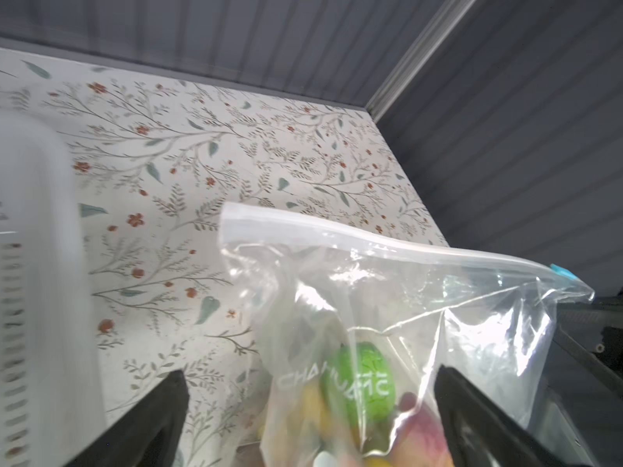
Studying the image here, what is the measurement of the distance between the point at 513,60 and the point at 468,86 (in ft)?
0.28

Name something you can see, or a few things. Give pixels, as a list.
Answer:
- round green fruit (359, 384)

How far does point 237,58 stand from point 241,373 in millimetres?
498

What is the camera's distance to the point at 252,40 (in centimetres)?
47.5

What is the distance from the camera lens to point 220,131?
0.42 meters

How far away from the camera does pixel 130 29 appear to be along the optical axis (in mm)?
387

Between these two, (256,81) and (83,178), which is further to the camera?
(256,81)

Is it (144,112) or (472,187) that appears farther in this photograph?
(472,187)

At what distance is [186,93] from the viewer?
16.72 inches

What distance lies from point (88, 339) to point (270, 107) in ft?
1.54

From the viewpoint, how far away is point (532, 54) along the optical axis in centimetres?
51.0

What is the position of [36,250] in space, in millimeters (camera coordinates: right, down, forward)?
(-250, 14, 238)

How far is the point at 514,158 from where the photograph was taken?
1.823 feet

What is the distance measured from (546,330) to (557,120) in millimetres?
509

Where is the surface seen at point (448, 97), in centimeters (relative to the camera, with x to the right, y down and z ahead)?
(33.5, -30.9, 63.7)

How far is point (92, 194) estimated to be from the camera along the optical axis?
0.29 m

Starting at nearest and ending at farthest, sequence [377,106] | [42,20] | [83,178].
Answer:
[83,178], [42,20], [377,106]

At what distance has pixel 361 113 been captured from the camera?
0.71 metres
